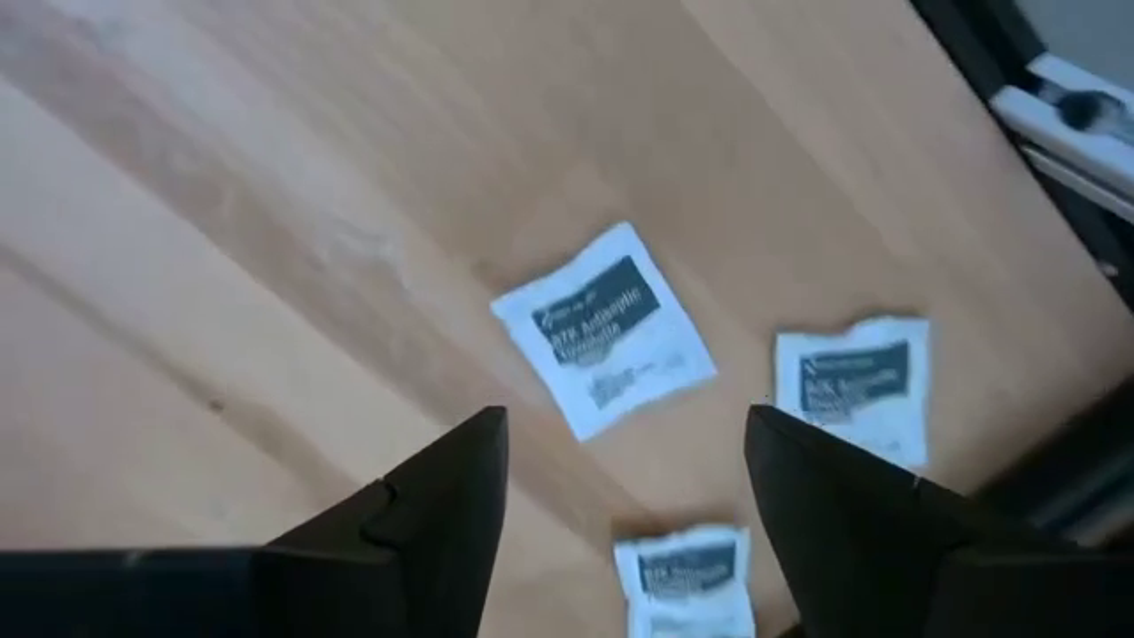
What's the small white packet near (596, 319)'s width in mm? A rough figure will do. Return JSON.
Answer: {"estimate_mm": 47}
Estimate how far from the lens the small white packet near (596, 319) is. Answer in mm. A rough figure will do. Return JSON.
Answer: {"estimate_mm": 172}
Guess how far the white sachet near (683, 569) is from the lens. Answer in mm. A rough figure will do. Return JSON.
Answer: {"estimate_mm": 202}
